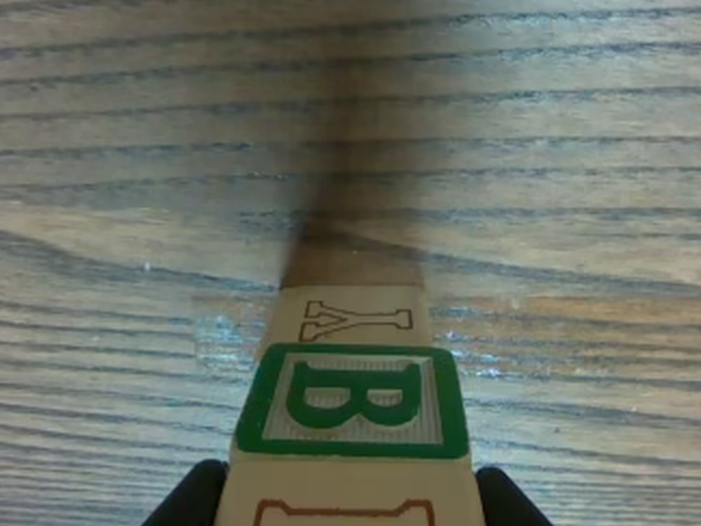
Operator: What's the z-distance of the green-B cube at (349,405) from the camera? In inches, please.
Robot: 4 inches
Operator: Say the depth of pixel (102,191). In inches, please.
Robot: 5 inches
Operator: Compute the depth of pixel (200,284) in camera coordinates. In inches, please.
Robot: 6 inches
